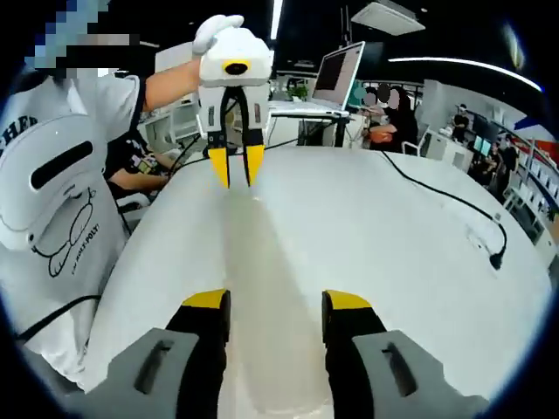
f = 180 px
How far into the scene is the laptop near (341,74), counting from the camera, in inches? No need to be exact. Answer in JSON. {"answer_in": 18}
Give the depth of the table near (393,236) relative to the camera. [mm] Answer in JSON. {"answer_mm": 219}
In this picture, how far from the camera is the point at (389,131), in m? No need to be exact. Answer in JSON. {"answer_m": 1.64}
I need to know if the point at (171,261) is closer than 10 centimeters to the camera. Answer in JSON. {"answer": false}
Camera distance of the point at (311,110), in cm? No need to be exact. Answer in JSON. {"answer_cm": 45}
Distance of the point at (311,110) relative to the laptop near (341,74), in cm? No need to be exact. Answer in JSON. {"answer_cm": 19}
